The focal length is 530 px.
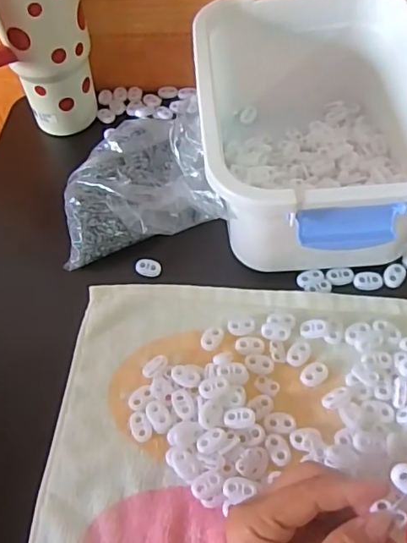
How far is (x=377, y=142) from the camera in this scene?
1.684 ft

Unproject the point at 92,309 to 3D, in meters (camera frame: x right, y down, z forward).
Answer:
(-0.096, 0.033, 0.441)

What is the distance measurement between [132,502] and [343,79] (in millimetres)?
440

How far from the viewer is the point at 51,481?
14.52 inches

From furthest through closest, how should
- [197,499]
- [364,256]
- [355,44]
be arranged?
[355,44] → [364,256] → [197,499]

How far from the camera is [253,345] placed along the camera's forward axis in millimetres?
419

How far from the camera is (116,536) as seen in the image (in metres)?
0.35

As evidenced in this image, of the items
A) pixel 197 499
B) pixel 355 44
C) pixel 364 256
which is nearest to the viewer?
pixel 197 499

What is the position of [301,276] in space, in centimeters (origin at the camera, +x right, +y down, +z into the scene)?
(8.0, 0.5, 45.6)

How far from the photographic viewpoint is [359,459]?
37.1 cm

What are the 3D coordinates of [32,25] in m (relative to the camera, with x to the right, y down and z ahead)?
(-0.154, -0.219, 0.457)

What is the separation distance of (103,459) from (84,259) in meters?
0.18

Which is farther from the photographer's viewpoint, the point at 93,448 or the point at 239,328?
the point at 239,328

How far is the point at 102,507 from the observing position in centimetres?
35.9

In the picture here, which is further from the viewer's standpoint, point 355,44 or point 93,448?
point 355,44

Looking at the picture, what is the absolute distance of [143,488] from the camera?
1.201ft

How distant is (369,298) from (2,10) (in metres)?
0.40

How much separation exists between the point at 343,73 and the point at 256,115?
0.310ft

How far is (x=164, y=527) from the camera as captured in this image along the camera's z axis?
0.35 m

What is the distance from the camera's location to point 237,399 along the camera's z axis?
38.9 centimetres

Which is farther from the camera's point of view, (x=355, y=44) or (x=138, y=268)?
(x=355, y=44)

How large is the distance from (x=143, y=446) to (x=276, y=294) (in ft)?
0.54

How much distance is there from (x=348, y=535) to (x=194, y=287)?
224mm
